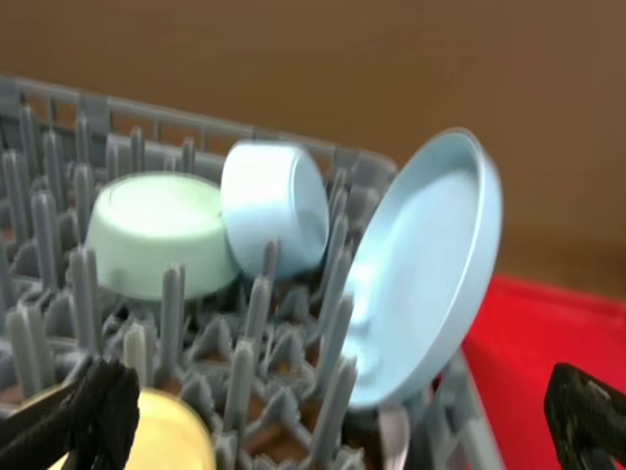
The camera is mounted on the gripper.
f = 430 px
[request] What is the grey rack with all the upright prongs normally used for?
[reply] Holding dishes
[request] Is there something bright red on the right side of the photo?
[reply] Yes, there is.
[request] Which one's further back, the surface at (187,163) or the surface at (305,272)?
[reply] That would be the surface at (187,163).
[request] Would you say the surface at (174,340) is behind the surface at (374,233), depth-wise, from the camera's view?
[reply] no
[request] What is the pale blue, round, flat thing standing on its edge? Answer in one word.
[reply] Plate
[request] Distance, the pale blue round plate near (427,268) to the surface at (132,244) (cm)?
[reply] approx 19.5 centimeters
